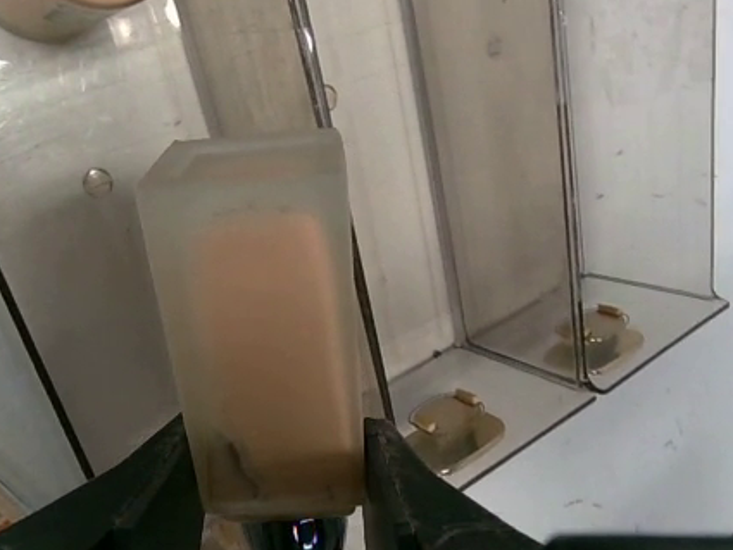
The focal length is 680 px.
The distance separating the frosted beige bottle seen at (263, 330) from the fingertips is 4 cm.
